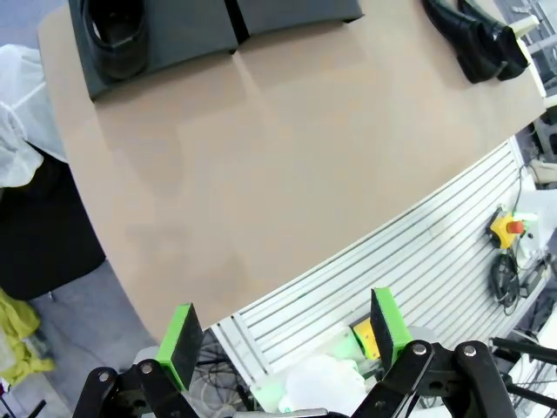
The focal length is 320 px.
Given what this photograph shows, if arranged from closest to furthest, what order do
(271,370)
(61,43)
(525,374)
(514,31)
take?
(61,43) < (271,370) < (525,374) < (514,31)

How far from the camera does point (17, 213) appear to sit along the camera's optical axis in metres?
0.739

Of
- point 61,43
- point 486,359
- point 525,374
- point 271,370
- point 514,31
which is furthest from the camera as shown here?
point 514,31

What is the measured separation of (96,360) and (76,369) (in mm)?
133

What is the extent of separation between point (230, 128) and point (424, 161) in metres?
0.353

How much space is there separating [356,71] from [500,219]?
58.8 centimetres

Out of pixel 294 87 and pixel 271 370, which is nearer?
pixel 294 87

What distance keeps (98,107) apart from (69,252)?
60.7 cm

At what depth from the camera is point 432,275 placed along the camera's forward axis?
2.295 feet

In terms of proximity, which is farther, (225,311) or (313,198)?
(313,198)

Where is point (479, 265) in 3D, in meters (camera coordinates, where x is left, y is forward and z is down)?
(-0.552, 0.749, 0.138)

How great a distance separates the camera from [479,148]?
58.8cm

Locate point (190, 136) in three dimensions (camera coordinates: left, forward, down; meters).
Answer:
(0.129, 0.429, -0.113)

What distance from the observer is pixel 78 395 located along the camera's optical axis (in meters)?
1.104

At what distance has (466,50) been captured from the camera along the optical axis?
1.783ft

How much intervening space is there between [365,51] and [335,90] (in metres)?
0.115

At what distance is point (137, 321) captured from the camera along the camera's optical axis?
120.8cm

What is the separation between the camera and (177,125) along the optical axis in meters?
0.424

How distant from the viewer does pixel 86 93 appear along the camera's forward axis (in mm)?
386

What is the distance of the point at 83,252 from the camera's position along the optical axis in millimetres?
810

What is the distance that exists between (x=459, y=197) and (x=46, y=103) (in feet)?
3.501

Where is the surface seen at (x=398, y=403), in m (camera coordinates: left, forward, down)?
(-0.034, 0.074, 0.054)

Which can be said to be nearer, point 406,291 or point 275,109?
point 275,109
